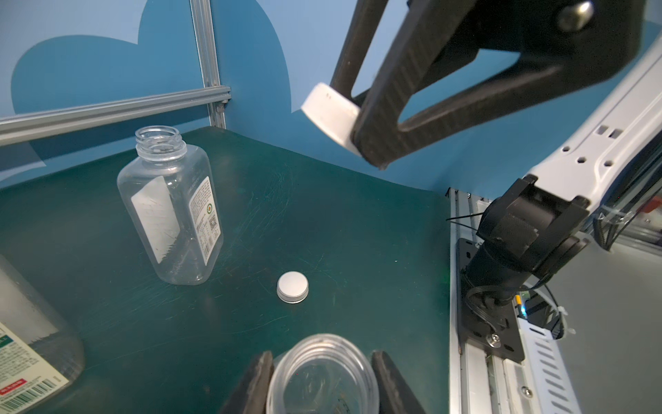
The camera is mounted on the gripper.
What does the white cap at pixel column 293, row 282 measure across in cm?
3.7
